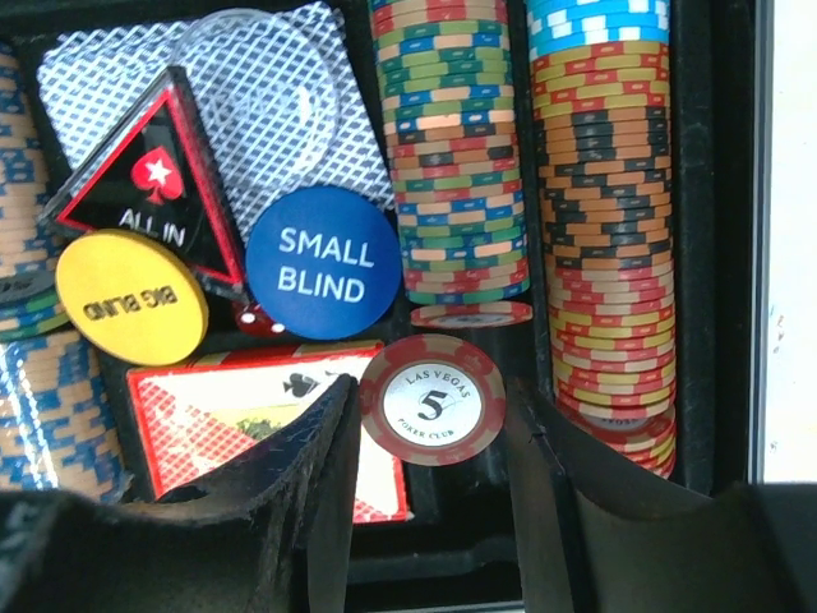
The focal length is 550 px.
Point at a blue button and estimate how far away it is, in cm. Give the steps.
Position in the image: (321, 258)
Endpoints: (269, 207), (379, 317)
Size in pixels = sqrt((379 - 269)^2 + (317 - 207)^2) = 156 px
Physical size: about 4.8 cm
Distance from the camera = focal length * physical size / size in pixels = 550 * 4.8 / 156 = 16.9 cm
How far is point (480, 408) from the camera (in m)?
0.15
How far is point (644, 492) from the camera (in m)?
0.07
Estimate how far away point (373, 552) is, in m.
0.10
